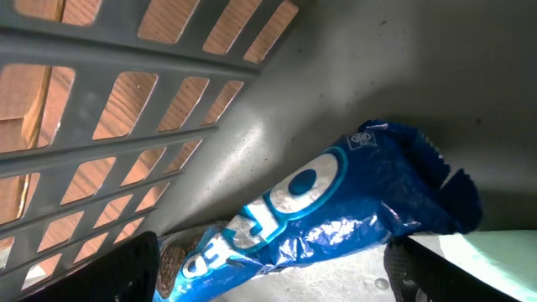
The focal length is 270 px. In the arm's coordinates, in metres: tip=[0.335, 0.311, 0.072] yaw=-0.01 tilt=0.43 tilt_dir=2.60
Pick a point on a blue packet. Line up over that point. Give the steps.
Blue packet: pixel (319, 209)
Where the gripper would land: (271, 244)
Error right in the picture ~ 0.016 m
Error up in the picture ~ 0.015 m
Picture right, in the arm's axes = (cos(yaw), sin(yaw)) = (cos(-0.01), sin(-0.01)) = (1.000, -0.010)
Picture up, in the arm's axes = (-sin(yaw), cos(yaw)) = (0.010, 1.000)
Move = error right * picture right + error up * picture up = 0.016 * (1.000, -0.010) + 0.015 * (0.010, 1.000) = (0.016, 0.015) m
New position = tip + move = (0.335, 0.311) + (0.016, 0.015) = (0.351, 0.326) m
Length of the move = sqrt(0.016**2 + 0.015**2) = 0.022 m
Already lined up (within 0.02 m)? 0.022 >= 0.02, so no
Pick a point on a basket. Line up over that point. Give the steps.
Basket: pixel (126, 143)
Where the gripper would land: (271, 244)
Error right in the picture ~ -0.054 m
Error up in the picture ~ 0.034 m
Picture right, in the arm's axes = (cos(yaw), sin(yaw)) = (cos(-0.01), sin(-0.01)) = (1.000, -0.010)
Picture up, in the arm's axes = (-sin(yaw), cos(yaw)) = (0.010, 1.000)
Move = error right * picture right + error up * picture up = -0.054 * (1.000, -0.010) + 0.034 * (0.010, 1.000) = (-0.054, 0.035) m
New position = tip + move = (0.335, 0.311) + (-0.054, 0.035) = (0.281, 0.346) m
Length of the move = sqrt((-0.054)**2 + 0.035**2) = 0.064 m
Already lined up (within 0.02 m)? 0.064 >= 0.02, so no
